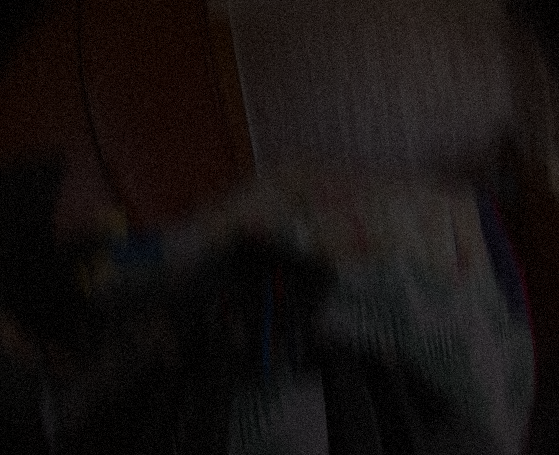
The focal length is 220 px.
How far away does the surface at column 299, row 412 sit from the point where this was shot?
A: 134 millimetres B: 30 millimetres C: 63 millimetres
A
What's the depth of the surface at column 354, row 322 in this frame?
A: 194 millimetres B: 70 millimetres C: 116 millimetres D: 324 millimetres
A
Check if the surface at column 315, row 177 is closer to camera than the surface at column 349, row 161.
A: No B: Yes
B
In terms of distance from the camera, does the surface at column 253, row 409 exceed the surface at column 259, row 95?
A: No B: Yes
A
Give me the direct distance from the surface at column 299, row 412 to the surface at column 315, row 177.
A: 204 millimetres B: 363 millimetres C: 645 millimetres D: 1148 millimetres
D
